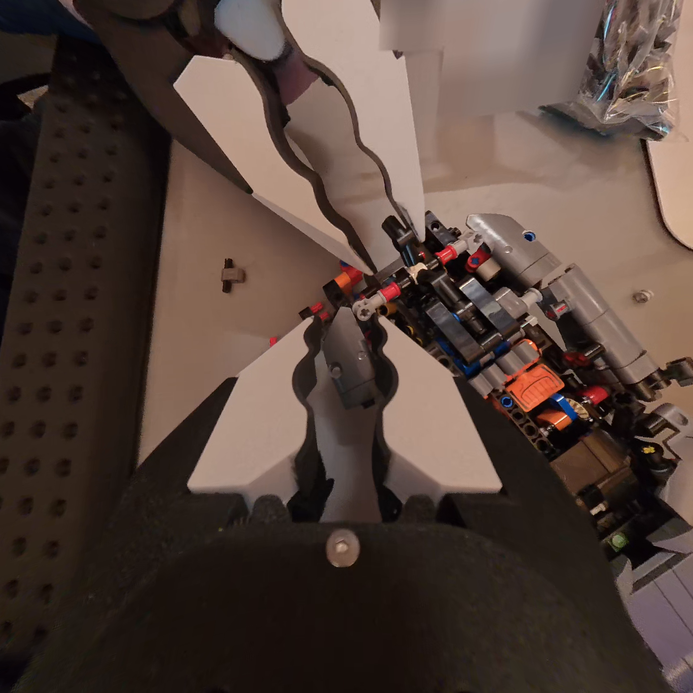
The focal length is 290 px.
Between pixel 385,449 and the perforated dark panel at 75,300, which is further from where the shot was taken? Looks like the perforated dark panel at 75,300.
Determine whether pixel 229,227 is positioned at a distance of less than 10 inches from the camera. yes
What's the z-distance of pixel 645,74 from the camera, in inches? It's about 6.5 inches away.
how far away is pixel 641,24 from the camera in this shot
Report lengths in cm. Estimated at 16.1 centimetres.
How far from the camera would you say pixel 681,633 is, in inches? It's roughly 4.3 inches from the lens.
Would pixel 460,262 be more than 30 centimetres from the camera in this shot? no
